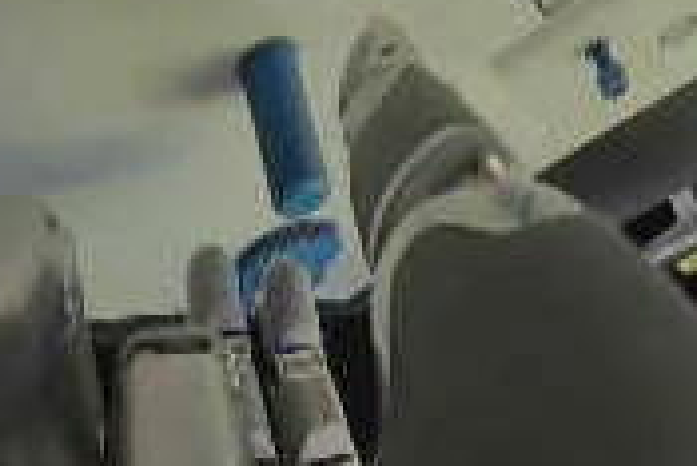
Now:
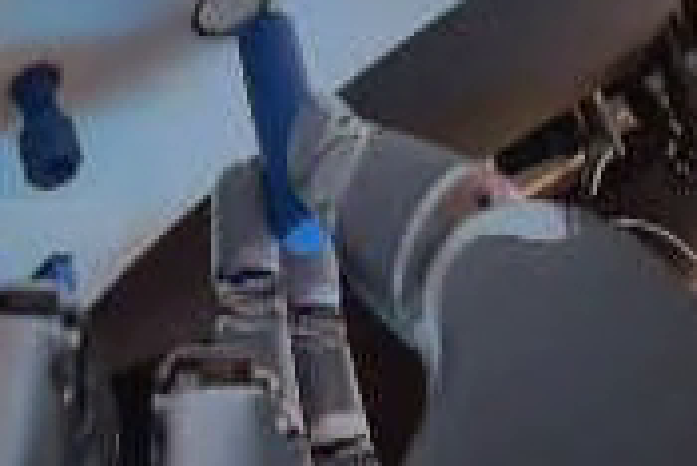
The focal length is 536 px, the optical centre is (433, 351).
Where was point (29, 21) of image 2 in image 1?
[614, 14]
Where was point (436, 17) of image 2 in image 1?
out of view
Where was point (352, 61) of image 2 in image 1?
[692, 73]
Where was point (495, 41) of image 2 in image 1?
out of view
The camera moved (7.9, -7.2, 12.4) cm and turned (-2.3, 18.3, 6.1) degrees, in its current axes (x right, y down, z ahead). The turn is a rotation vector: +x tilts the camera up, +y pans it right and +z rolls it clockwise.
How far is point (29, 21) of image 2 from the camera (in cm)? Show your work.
Same point in image 1: (614, 14)
Lens distortion: too large to triangulate
Depth ≈ 8.3 cm
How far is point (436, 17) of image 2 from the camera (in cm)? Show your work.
Same point in image 1: out of view, so can't triangulate
Depth ≈ 21.2 cm
